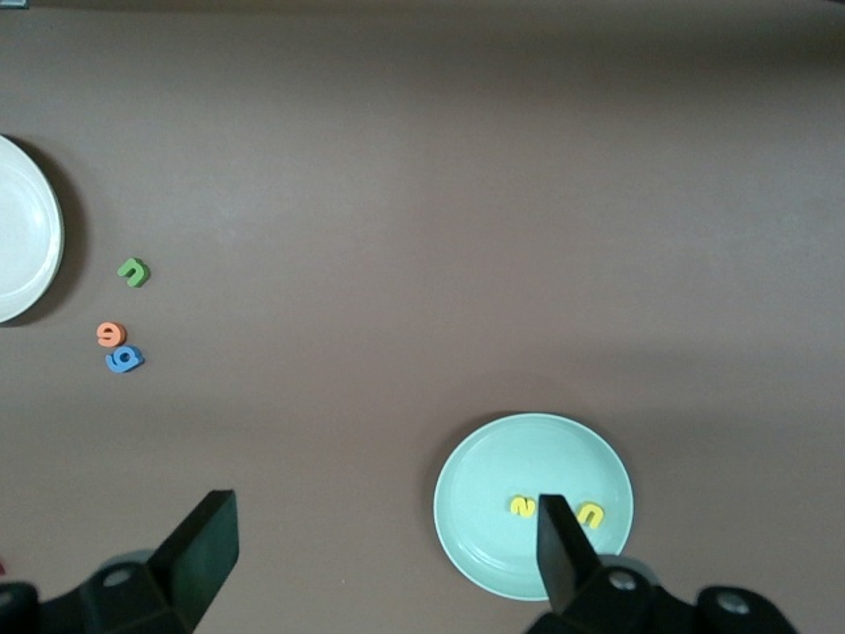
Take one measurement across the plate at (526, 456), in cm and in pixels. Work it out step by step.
Real size ~ 19.8 cm
Edges: (448, 555), (612, 450)
Size in the image = sqrt((612 - 448)**2 + (555 - 450)**2) = 195 px
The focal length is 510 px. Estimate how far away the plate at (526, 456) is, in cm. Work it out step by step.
Distance = focal length * real size / size in the image = 510 * 19.8 / 195 = 51.8 cm
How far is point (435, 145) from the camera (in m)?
0.498
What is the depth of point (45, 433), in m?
0.552
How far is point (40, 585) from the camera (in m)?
0.572
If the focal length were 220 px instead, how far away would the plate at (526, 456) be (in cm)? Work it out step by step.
Distance = focal length * real size / size in the image = 220 * 19.8 / 195 = 22.3 cm
